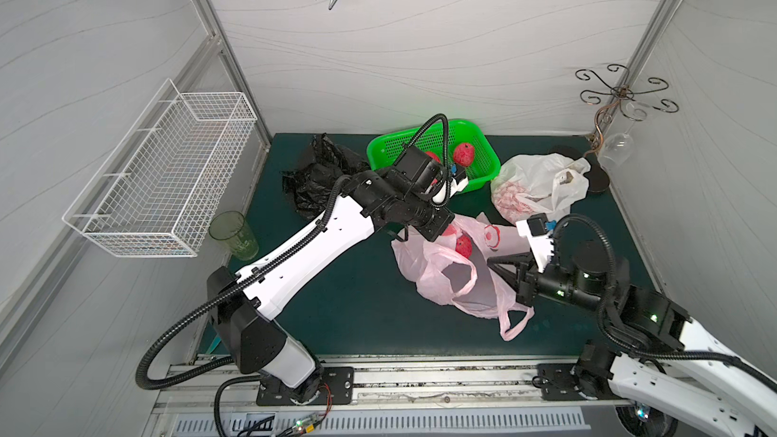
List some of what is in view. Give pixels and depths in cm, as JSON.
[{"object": "black plastic bag", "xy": [324, 168], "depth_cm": 97.6}, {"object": "white wire basket", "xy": [159, 187], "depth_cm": 70.4}, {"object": "clear glass on stand", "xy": [619, 145], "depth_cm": 89.2}, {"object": "bronze curled hook stand", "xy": [633, 107], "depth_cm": 83.1}, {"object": "green translucent cup", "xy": [228, 226], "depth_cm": 85.8}]
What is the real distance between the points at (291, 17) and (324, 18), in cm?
8.9
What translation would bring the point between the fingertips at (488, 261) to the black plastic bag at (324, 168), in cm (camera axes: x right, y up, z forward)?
-39.9, 17.9, 31.7
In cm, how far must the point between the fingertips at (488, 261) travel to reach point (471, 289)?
7.5
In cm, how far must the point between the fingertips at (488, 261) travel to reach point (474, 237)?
8.8
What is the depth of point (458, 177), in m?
0.651
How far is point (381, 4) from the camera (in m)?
0.906
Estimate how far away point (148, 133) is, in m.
0.690
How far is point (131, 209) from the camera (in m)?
0.643
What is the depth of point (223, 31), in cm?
95.5
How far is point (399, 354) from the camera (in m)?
0.814
